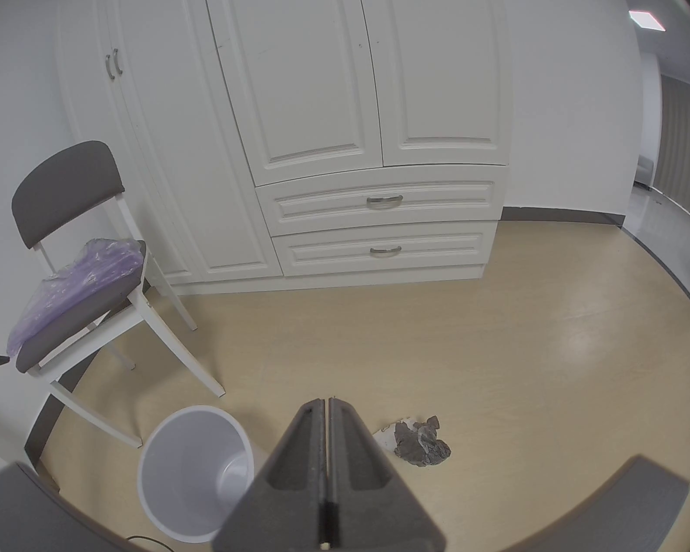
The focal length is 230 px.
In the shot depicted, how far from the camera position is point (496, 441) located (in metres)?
0.398

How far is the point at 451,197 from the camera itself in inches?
25.77

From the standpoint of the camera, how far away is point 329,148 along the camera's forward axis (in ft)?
1.948

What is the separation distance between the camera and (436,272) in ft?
2.776

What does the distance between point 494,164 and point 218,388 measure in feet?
3.466

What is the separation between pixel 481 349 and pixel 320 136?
0.773 m

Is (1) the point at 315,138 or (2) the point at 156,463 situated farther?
(1) the point at 315,138

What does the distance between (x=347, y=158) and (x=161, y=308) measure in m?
1.139

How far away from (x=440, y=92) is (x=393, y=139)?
185mm

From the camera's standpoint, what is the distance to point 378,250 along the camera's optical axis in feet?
2.603

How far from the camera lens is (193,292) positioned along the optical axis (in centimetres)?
97.4

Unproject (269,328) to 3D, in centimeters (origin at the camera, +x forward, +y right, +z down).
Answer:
(77.7, -27.3, 19.1)

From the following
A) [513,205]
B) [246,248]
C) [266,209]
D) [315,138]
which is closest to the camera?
[315,138]

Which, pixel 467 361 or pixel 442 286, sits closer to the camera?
pixel 467 361

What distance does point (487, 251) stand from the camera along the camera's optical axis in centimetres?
76.7

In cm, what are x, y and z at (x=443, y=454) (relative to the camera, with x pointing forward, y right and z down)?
(30.0, 17.2, 29.5)

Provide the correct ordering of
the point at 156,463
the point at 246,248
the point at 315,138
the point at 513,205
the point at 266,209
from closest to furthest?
the point at 156,463 < the point at 315,138 < the point at 266,209 < the point at 246,248 < the point at 513,205

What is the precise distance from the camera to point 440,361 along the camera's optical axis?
0.601 meters

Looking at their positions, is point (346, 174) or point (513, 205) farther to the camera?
point (513, 205)

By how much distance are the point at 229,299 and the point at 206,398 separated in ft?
1.581

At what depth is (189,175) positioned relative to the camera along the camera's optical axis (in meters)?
0.625

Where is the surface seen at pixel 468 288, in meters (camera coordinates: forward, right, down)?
(0.823, 0.480, 0.045)

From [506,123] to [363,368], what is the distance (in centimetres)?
82.2
